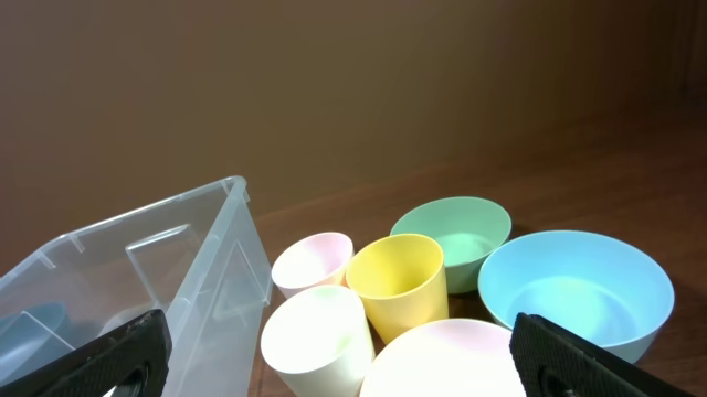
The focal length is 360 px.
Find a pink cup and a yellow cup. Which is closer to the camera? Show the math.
Pink cup: pixel (310, 265), depth ≈ 35.4 cm
Yellow cup: pixel (396, 279), depth ≈ 31.8 cm
Compare the depths: 31.8 < 35.4
Answer: yellow cup
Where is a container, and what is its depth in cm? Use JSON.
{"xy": [172, 258], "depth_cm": 44.9}
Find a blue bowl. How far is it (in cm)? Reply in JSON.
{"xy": [570, 276], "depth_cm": 30.8}
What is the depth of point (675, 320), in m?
0.255
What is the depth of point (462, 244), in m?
0.403
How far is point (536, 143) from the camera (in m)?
0.560
